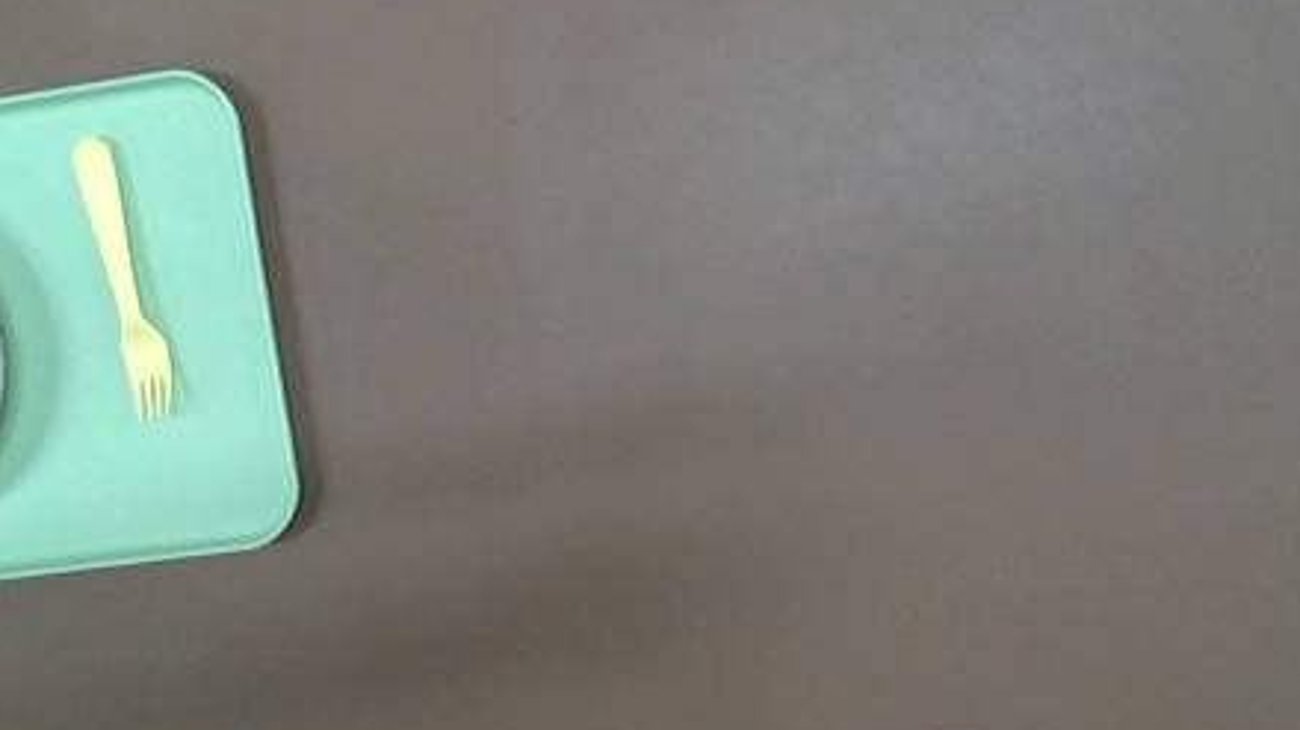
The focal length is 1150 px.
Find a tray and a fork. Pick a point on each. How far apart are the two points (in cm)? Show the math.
Tray: at (78, 489), depth ≈ 64.4 cm
Fork: at (143, 344), depth ≈ 63.4 cm
Difference in the image plane ≈ 9.2 cm
Depth difference = 64.4 − 63.4 = 1.0 cm
Total distance = √(difference in the image plane² + depth difference²) = √(9.2² + 1.0²) = 9.3 cm
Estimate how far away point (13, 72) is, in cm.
63.1
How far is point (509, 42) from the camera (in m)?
0.610
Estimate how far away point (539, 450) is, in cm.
62.6
